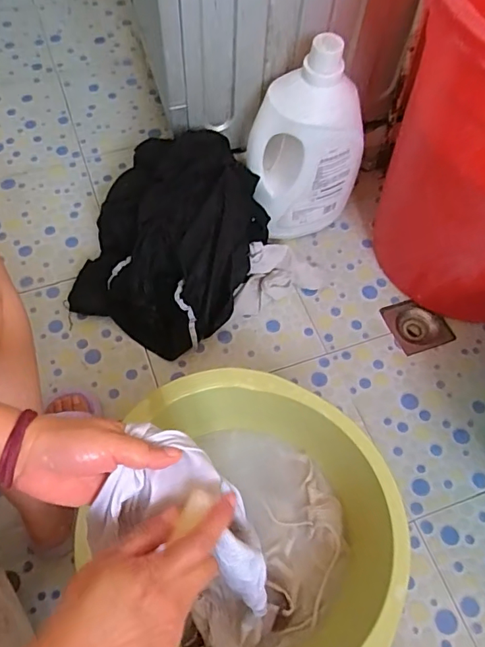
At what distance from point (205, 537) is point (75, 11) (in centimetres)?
147.7

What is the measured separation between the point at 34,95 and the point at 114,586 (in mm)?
1174

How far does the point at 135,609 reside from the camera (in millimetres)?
291

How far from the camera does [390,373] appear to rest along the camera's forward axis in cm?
82.6

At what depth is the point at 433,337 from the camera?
2.844ft

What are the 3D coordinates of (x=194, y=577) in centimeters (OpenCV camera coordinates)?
(-3.3, 17.5, 31.4)

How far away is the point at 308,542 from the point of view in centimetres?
63.6

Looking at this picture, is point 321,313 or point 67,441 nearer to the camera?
point 67,441

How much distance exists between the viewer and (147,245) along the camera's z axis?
0.797 metres

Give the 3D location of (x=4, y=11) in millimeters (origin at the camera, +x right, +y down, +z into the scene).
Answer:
(-632, -819, 1324)

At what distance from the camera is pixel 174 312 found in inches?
32.37

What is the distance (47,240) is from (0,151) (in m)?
0.283

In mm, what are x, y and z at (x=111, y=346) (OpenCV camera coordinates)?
(-231, 42, 839)

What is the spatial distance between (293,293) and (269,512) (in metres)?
0.409

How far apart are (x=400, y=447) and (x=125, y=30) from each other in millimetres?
1230

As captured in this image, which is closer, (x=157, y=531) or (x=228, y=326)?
(x=157, y=531)

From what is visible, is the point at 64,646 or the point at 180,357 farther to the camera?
the point at 180,357

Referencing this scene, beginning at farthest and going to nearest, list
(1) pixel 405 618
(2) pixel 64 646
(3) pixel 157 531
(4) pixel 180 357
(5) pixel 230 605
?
1. (4) pixel 180 357
2. (1) pixel 405 618
3. (5) pixel 230 605
4. (3) pixel 157 531
5. (2) pixel 64 646

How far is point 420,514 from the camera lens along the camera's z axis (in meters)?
0.710

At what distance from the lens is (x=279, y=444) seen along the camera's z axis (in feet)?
2.257

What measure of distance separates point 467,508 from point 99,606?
616 millimetres

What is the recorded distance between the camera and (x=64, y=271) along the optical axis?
91.2 centimetres

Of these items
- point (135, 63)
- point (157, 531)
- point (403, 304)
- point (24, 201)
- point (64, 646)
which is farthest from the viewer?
point (135, 63)
